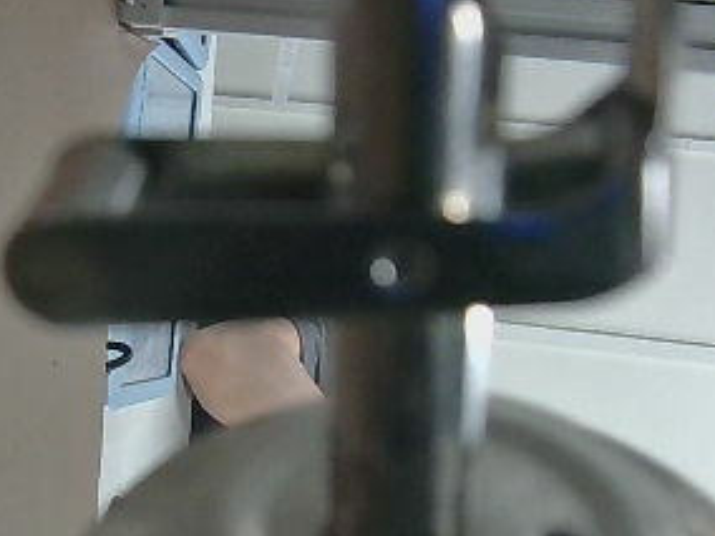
How far is the spot at (439, 449) away from the spot at (527, 157)?
[A] 3.2 cm
[B] 4.8 cm
Answer:
[A]
Please verify whether the lens is less than 30 cm from the spot at (439, 449).
[A] Yes
[B] No
Answer:
[A]
how far between the spot at (33, 74) and the spot at (268, 184)
[A] 37.7 cm
[B] 65.2 cm
[C] 113.0 cm
Answer:
[A]
